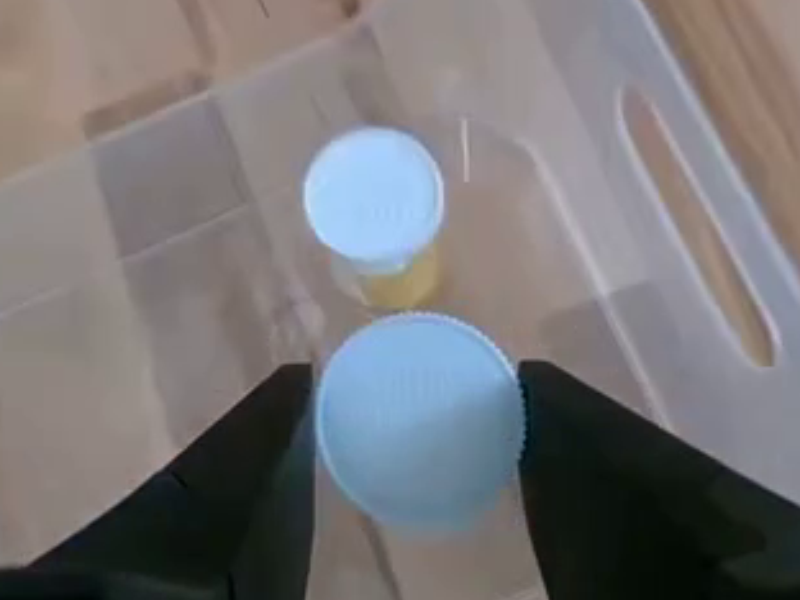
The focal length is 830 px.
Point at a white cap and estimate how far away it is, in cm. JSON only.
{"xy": [419, 398], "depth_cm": 10.1}
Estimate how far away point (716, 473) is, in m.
0.073
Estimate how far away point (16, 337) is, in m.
0.232
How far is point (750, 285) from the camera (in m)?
0.208
